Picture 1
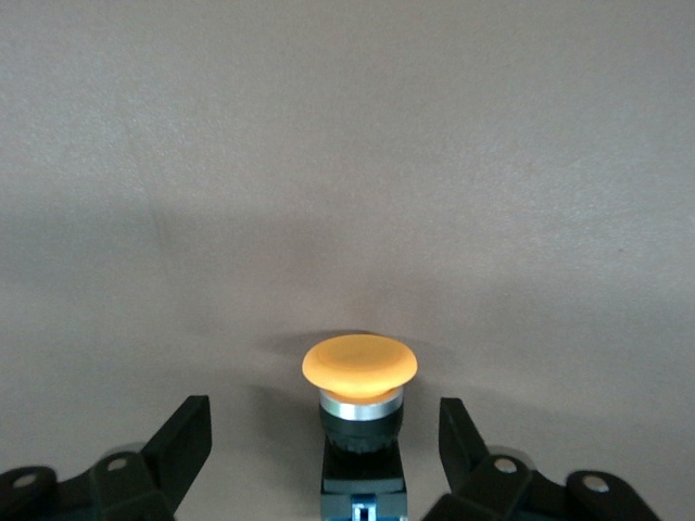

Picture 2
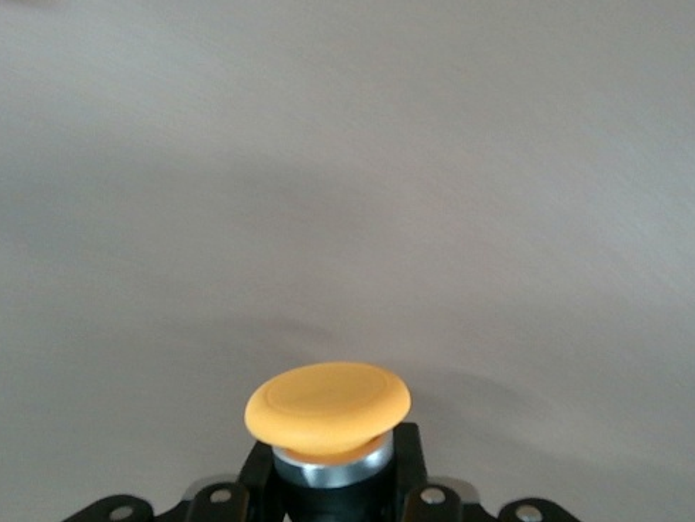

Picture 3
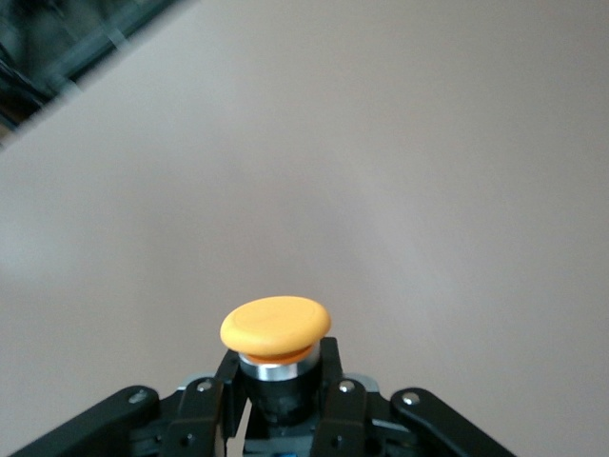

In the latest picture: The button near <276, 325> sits 0.12 meters from the camera.
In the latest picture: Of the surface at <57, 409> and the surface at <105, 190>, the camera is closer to the surface at <57, 409>.
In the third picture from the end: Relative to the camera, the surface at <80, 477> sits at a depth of 0.11 meters.
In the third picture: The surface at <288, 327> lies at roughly 0.12 meters from the camera.
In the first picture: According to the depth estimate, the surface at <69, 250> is 0.16 meters from the camera.
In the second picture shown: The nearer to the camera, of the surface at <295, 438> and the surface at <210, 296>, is the surface at <295, 438>.
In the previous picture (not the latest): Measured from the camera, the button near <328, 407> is 0.12 meters away.
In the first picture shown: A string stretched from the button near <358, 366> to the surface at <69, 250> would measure 0.12 meters.
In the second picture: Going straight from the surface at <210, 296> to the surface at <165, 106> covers 0.06 meters.
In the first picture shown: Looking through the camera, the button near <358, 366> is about 0.13 meters away.
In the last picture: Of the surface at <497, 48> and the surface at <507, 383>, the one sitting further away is the surface at <497, 48>.
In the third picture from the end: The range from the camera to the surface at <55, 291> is 0.16 meters.
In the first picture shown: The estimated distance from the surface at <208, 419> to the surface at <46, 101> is 0.13 meters.
